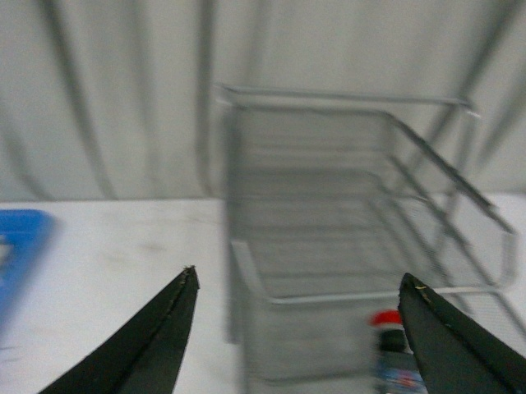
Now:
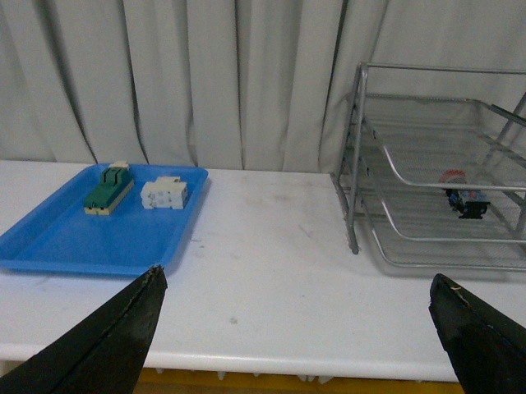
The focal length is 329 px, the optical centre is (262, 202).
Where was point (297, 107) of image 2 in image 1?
[162, 127]
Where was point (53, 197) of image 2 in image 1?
out of view
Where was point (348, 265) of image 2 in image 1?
[219, 365]
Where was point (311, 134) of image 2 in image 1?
[187, 158]
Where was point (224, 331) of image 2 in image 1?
out of view
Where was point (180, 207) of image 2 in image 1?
out of view
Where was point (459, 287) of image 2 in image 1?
on the gripper
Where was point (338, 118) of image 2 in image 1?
[220, 137]
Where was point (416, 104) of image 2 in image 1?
[318, 117]
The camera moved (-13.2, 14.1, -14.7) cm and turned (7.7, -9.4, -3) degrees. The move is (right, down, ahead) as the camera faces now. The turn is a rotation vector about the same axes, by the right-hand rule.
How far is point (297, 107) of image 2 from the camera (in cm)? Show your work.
Same point in image 1: (162, 127)
Lens distortion: small
Without the rotation = (162, 127) rotated by (-7.7, 9.4, 3) degrees = (223, 171)
Parallax in x = 223 - 297 = -74 px
Pixels from centre = 223 - 262 = -39 px
Depth = (focal length * move right - pixels from centre * move ahead) / parallax = (329 * (-13.2) - (-39) * (-14.7)) / (-74) = (-4342.8 - 573.3) / (-74) = -4916.1 / (-74) = 66.4 cm
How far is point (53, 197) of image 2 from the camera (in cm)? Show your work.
Same point in image 1: out of view, so can't triangulate
Estimated depth ~ 58.1 cm
